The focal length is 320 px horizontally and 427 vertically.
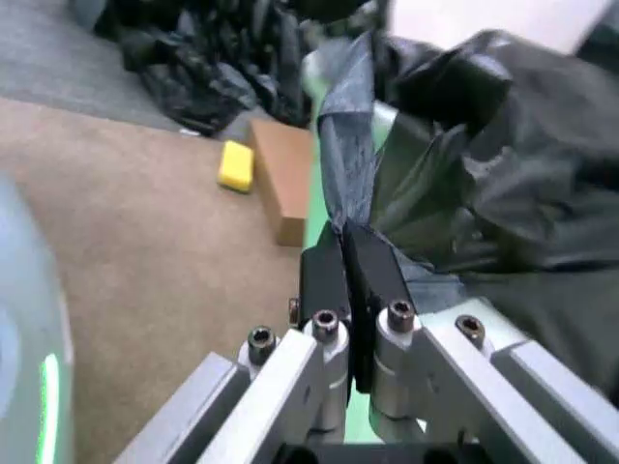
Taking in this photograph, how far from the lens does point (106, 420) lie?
366mm

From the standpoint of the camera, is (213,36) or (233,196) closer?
(233,196)

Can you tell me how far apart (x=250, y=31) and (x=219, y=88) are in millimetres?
226

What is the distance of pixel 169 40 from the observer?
0.822m

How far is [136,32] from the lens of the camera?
775mm

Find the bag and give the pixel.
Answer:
(484, 156)

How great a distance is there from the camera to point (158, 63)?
794mm

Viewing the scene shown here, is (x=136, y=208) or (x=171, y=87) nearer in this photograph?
(x=136, y=208)

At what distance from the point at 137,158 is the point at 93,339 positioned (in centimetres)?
30.7

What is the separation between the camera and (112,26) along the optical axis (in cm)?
81.1

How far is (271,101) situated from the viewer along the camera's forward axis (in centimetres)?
95.2

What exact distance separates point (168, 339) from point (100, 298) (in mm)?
106

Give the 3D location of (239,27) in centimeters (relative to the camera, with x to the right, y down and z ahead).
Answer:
(-21.4, -50.0, 101.1)

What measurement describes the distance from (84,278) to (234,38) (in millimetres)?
753

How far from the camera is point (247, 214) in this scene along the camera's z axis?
2.187 feet

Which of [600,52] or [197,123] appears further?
[197,123]

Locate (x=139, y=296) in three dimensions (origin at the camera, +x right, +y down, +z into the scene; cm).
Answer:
(-24.9, 7.0, 46.9)

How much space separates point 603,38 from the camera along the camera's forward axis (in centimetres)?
36.7
